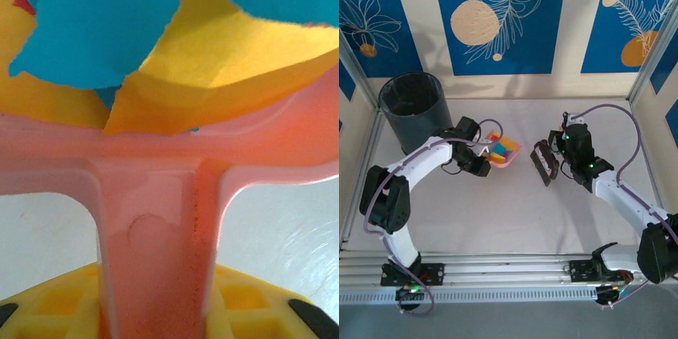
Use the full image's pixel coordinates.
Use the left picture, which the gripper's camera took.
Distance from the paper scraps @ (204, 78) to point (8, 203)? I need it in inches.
5.8
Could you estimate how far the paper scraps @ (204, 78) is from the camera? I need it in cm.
5.3
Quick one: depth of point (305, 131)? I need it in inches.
3.0
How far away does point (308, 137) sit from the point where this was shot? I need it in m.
0.075
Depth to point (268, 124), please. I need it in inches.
3.2
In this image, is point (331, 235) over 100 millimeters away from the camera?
Yes
